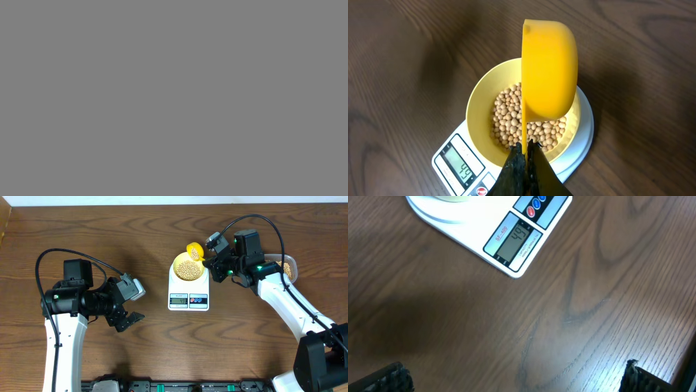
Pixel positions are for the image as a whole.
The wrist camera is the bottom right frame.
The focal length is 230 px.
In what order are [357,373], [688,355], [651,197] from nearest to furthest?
[357,373], [688,355], [651,197]

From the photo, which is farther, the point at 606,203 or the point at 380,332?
the point at 606,203

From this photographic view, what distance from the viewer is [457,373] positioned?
0.283 meters

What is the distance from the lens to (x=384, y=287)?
0.298 m

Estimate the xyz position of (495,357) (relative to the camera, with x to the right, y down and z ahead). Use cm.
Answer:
(-3.5, 8.3, 29.0)

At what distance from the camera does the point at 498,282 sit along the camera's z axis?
309 mm

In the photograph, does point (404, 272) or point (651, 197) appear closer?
point (404, 272)

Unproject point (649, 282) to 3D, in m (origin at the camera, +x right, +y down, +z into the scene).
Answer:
(0.182, -0.017, 0.325)

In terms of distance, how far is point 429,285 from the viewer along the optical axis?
30.3 centimetres

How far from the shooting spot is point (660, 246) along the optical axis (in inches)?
13.27

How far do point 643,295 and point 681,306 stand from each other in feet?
0.191

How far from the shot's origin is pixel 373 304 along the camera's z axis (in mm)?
293

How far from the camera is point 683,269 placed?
332 millimetres

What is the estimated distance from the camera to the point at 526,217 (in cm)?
31.0

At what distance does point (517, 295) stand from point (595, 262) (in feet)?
0.399

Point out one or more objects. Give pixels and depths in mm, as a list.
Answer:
- bare wood counter (571, 334): 303 mm
- scale (475, 226): 298 mm

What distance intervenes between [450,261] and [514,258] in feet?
0.296

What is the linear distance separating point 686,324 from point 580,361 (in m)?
0.162
